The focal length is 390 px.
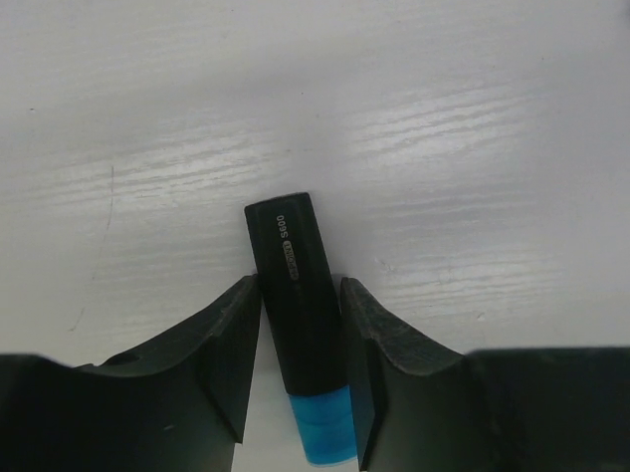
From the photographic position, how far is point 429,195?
0.142 meters

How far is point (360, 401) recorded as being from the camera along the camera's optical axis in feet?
0.295

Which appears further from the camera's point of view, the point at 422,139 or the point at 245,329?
the point at 422,139

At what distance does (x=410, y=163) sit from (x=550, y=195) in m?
0.054

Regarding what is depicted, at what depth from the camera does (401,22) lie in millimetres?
130

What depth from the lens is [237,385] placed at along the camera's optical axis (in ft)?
0.345

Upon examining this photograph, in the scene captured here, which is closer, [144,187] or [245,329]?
[245,329]

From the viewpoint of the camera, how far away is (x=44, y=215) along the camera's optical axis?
14.3 cm

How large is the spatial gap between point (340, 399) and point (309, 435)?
2.0cm

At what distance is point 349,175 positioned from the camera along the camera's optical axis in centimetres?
14.0

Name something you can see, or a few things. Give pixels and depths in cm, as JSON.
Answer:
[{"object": "blue cap", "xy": [321, 430], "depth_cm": 14.3}, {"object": "black marker barrel", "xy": [292, 277], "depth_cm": 13.4}]

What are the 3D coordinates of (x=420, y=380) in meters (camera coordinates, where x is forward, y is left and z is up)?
(0.044, -0.012, -0.016)

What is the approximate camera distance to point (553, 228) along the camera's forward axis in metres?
0.144

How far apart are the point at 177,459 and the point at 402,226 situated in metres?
0.104

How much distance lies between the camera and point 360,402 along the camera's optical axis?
0.090 metres

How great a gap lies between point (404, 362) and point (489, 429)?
0.038 meters

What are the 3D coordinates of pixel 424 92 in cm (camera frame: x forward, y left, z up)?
(13.5, -3.8, 5.0)

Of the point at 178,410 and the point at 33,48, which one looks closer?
the point at 178,410
